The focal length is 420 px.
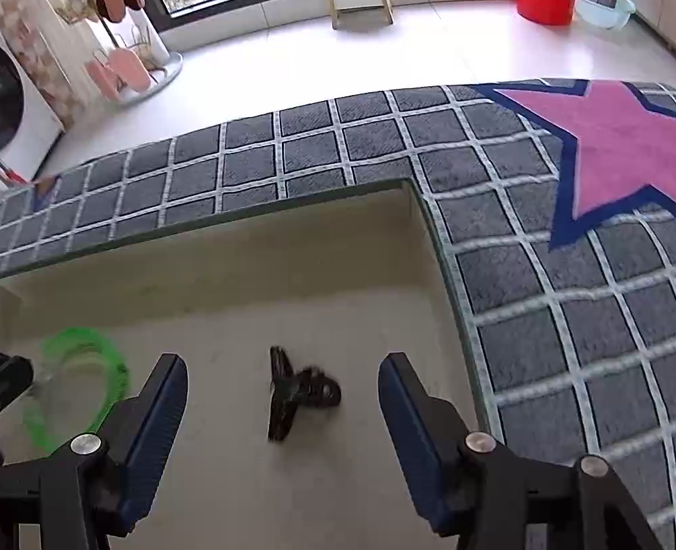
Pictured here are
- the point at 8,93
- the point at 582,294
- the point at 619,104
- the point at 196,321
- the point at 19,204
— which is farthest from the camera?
the point at 8,93

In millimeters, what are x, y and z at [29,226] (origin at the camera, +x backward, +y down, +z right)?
(-295, -42, -276)

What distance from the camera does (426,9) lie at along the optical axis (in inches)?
58.04

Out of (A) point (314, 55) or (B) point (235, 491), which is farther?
(A) point (314, 55)

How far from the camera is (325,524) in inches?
5.88

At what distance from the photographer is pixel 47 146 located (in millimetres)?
1379

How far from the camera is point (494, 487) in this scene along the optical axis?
6.7 cm

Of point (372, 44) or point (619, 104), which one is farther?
point (372, 44)

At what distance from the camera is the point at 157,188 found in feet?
0.917

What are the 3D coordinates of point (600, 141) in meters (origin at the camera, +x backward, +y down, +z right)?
(-0.233, -0.087, 0.184)

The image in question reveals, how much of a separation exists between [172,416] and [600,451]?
0.563 ft

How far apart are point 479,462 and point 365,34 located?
1.663m

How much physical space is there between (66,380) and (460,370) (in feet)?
0.704

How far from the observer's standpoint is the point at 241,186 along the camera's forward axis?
263 millimetres

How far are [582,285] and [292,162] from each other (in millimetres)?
193

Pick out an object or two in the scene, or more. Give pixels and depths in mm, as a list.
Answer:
- black hair clip (299,392): 166 mm

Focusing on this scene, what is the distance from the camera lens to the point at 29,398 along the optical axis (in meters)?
0.185

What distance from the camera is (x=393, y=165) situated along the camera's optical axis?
0.821 feet
